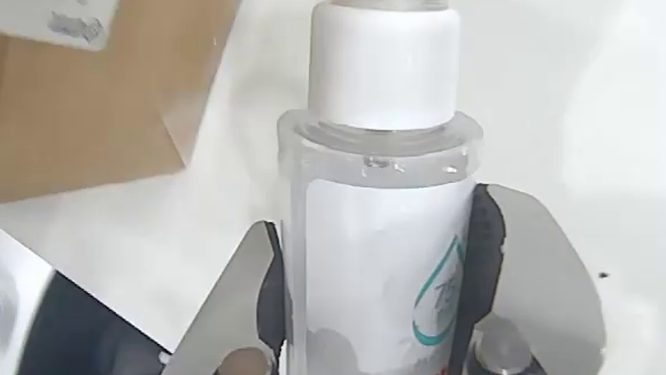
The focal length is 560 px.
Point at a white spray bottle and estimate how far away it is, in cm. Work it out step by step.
Position in the image: (378, 157)
Edge pixels: (280, 158), (477, 158)
Size in pixels = 477 - 280 = 197 px
Real size: about 3.7 cm
Distance from the camera = focal length * real size / size in pixels = 560 * 3.7 / 197 = 10.5 cm
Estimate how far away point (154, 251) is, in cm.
27.5
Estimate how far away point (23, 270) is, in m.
0.66
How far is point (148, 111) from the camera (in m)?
0.21
